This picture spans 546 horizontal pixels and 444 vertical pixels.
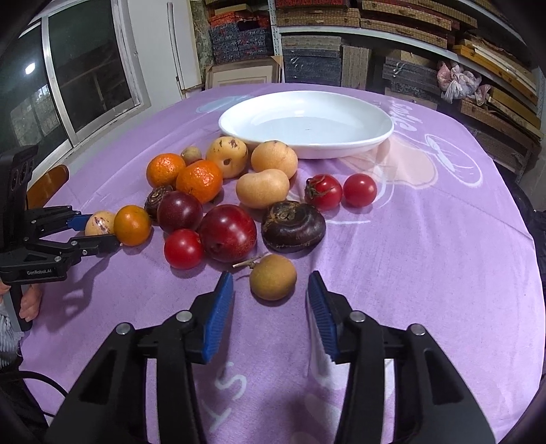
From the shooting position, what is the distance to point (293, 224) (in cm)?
14.9

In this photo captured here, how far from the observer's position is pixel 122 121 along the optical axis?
3.342ft

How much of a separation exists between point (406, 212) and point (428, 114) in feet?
1.589

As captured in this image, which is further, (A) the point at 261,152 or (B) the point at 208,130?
(B) the point at 208,130

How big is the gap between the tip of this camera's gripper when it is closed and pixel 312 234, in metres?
0.046

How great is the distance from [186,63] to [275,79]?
751mm

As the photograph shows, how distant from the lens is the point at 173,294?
0.141 m

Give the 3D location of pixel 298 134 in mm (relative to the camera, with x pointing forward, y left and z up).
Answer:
(279, -42, 129)

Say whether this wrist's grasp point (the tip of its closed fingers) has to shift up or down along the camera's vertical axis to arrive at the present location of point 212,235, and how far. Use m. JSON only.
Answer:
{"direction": "up", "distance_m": 0.029}

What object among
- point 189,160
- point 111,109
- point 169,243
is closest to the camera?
point 169,243

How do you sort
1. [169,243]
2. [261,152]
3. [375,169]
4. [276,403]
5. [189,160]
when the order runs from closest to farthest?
1. [276,403]
2. [169,243]
3. [261,152]
4. [375,169]
5. [189,160]

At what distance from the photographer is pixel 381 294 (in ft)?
0.414

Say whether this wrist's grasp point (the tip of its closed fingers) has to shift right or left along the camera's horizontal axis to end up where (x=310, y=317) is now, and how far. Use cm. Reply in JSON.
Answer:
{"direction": "right", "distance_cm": 2.5}

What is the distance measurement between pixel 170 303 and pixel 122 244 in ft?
0.327

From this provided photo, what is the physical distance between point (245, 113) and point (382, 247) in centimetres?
30.8

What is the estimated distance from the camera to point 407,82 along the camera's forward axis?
0.823 metres

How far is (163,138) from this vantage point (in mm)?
365

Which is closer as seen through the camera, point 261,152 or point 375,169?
point 261,152

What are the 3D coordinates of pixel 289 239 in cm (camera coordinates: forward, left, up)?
(14.6, -1.4, -1.0)

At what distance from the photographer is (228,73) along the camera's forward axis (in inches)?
49.34

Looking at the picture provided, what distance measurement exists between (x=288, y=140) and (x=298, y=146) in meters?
0.078

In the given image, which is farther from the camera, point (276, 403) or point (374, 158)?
point (374, 158)

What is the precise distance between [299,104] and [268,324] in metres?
0.386

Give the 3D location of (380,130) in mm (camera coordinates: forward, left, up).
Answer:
(243, -157, 133)

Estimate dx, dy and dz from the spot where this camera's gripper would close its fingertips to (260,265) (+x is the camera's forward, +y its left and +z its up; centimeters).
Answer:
(0.2, 0.7, 1.1)

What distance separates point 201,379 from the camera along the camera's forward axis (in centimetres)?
9.8

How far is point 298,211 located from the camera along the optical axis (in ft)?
0.514
